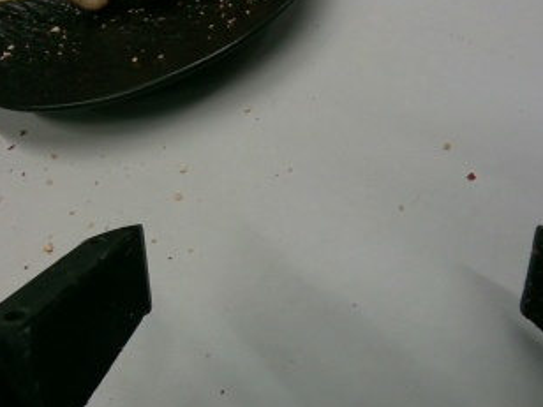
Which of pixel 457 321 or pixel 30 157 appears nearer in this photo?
pixel 457 321

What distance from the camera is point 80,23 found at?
0.233 m

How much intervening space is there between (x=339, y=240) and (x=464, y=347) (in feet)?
0.155

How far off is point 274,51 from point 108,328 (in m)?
0.156

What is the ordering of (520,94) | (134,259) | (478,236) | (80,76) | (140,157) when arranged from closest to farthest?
(134,259)
(478,236)
(520,94)
(140,157)
(80,76)

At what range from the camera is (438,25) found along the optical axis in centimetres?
17.2

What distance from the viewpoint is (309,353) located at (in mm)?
107

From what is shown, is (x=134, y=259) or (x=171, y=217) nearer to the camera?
(x=134, y=259)

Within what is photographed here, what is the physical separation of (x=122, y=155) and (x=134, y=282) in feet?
0.342

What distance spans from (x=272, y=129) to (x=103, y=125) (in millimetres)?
86

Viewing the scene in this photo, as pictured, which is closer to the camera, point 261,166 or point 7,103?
point 261,166

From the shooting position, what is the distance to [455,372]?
9.5 centimetres

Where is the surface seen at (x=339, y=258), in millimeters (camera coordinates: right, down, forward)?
(22, 17, 121)

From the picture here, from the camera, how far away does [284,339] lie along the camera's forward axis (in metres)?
0.111

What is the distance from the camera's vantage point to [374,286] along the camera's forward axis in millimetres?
113

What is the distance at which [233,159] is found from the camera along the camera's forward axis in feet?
0.512

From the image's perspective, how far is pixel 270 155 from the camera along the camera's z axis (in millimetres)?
152

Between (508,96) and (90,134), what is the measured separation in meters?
0.182

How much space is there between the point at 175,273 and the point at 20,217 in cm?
8.1

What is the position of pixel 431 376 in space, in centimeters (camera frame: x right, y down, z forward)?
(4.2, 4.5, 9.6)

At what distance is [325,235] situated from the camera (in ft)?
0.417

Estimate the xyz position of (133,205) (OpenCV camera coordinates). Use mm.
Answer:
(-54, 1, 155)

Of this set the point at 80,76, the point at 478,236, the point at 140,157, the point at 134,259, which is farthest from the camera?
the point at 80,76
